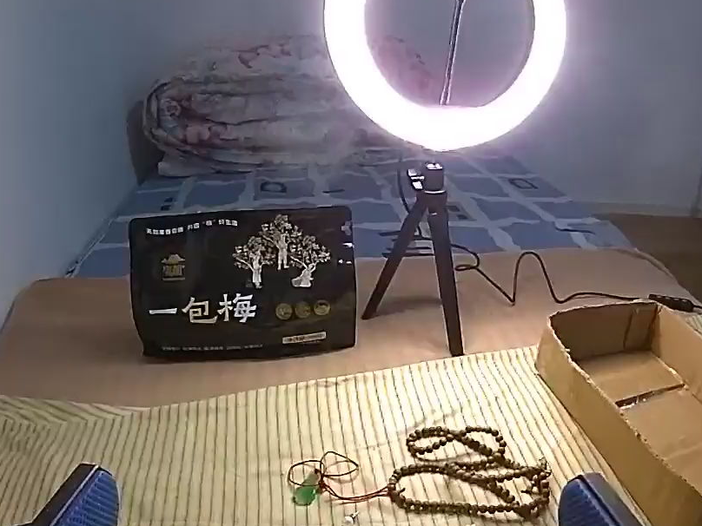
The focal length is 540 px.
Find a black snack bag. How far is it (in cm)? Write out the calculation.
Pixel: (242, 282)
Edge pixels: (128, 289), (355, 278)
Size in pixels = √((355 - 128)² + (289 - 278)²) = 227 px
Actual size ≈ 23.7 cm
Depth = focal length · actual size / size in pixels = 540 · 23.7 / 227 = 56.4 cm
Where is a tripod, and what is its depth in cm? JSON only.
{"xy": [441, 259], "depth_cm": 55.6}
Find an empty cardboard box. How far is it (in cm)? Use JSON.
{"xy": [671, 408], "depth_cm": 45.5}
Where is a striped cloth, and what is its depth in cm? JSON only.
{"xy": [175, 469], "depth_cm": 42.0}
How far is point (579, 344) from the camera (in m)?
0.522
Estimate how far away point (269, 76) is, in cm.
114.9
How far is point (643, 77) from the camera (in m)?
1.657
